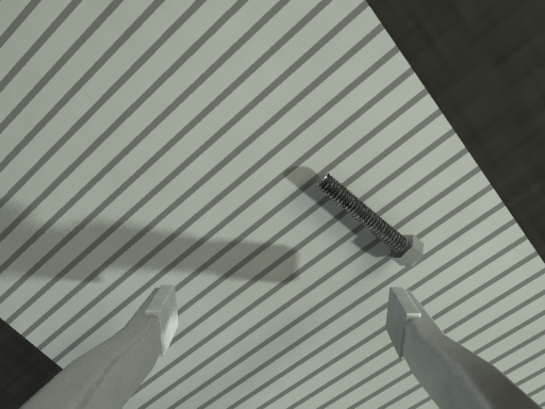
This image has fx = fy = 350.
distance from camera to the surface at [447, 87] (centimeters)?
14.2
Tell me how far into the scene the bolt seen at [399, 245] sits, measured from the camera. In centimeters, please.
15.0
How far does the surface at [299, 221] lie from the point of view of this shot (centimeters)?
15.8
